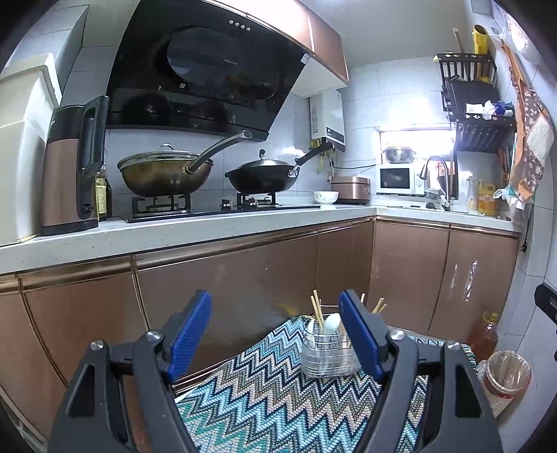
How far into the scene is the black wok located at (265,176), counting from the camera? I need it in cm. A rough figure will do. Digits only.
80
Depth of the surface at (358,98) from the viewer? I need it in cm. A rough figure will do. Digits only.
156
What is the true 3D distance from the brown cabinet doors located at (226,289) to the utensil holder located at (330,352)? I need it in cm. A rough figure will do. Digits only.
27
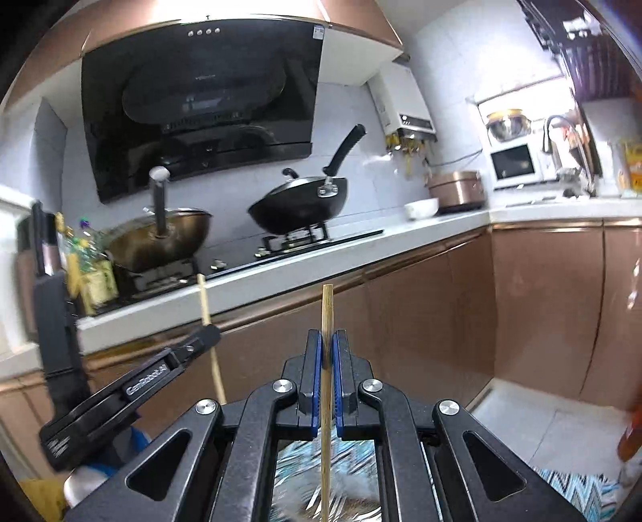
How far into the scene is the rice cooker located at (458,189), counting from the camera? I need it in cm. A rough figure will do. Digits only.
106
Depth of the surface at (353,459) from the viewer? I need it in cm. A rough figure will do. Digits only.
33
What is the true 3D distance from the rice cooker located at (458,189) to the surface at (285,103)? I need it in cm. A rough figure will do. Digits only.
89
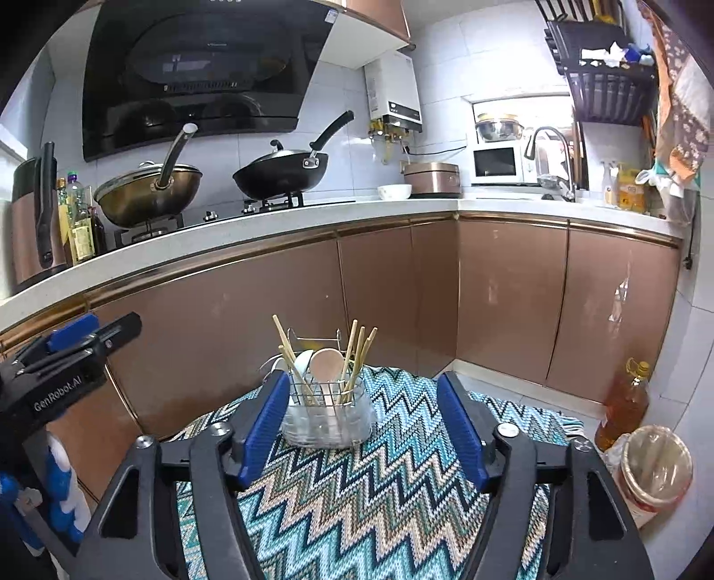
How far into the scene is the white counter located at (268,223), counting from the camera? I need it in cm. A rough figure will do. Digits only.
50
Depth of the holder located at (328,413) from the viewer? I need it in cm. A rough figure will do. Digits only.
34
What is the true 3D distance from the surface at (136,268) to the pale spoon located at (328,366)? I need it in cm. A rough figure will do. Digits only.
36
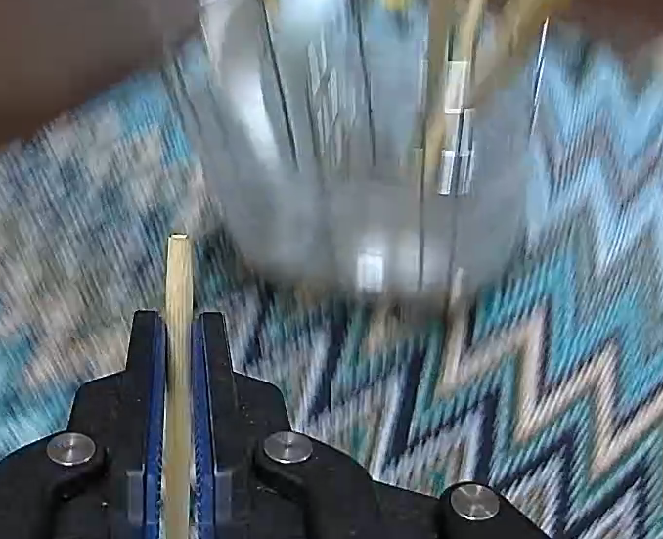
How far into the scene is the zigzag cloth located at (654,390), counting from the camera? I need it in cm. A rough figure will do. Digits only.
24
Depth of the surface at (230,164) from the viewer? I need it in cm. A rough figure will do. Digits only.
24
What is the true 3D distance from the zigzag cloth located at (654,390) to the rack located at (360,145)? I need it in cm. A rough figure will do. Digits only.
18
